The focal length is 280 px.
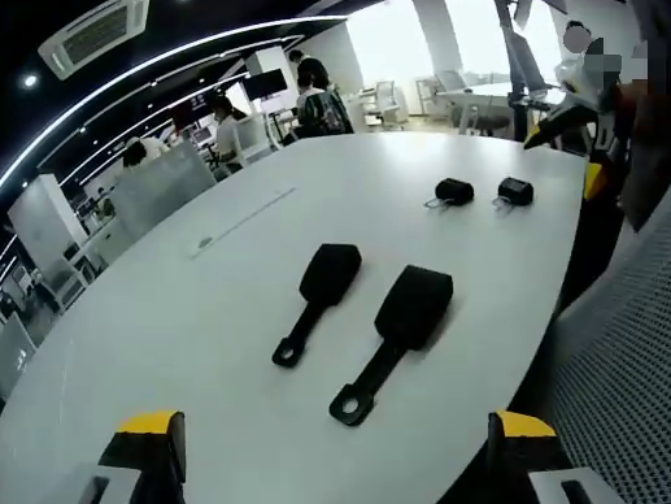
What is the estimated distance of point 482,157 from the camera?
499mm

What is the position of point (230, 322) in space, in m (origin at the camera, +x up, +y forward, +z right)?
(-0.089, 0.326, -0.135)

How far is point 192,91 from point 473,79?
17.566 feet

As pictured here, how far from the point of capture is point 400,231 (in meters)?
0.369

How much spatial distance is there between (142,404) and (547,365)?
446mm

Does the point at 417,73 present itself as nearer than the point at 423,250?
No

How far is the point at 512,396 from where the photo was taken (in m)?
0.156

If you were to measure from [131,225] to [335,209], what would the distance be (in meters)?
0.979

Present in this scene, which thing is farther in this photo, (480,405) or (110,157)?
(110,157)

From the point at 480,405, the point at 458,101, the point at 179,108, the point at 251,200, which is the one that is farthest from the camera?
the point at 179,108

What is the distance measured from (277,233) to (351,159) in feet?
1.097

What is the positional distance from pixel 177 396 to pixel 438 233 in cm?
38.3

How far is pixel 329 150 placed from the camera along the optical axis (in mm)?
853

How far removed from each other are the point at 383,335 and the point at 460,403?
0.292 feet

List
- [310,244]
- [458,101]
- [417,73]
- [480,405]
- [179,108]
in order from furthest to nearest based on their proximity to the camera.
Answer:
[179,108]
[417,73]
[458,101]
[310,244]
[480,405]

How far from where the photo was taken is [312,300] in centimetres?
29.5

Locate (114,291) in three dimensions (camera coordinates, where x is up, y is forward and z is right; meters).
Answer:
(-0.093, 0.579, -0.616)

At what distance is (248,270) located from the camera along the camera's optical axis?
0.411 metres

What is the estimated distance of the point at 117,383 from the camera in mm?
289

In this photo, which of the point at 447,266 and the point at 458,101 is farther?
the point at 458,101

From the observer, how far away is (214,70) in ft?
15.410

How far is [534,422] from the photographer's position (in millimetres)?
70

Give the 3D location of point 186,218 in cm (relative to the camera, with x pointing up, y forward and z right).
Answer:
(11.8, 80.4, -48.7)
